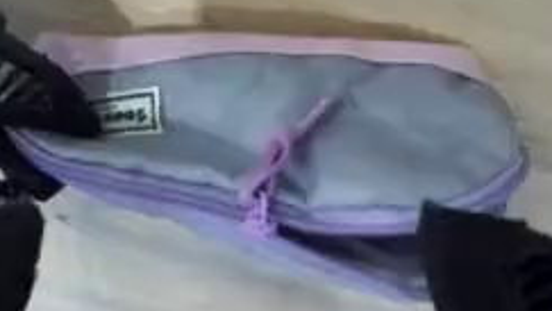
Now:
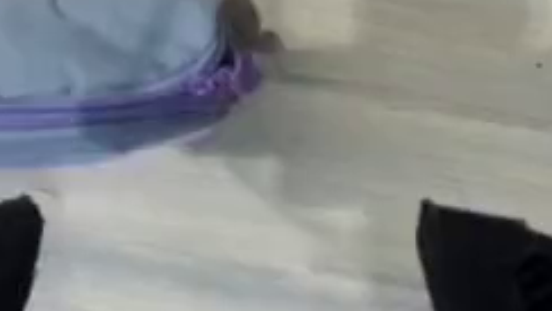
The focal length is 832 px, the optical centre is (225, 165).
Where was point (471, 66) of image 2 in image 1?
out of view
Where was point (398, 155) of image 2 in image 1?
out of view
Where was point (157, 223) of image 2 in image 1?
hidden
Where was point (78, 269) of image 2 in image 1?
[298, 300]
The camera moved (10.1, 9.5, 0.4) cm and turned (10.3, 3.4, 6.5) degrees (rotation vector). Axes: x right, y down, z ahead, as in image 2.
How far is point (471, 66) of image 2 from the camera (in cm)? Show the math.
In image 1: out of view, so can't triangulate
Depth by eye ≈ 37.4 cm
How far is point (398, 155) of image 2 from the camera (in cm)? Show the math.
In image 1: out of view, so can't triangulate
Depth by eye ≈ 39.0 cm
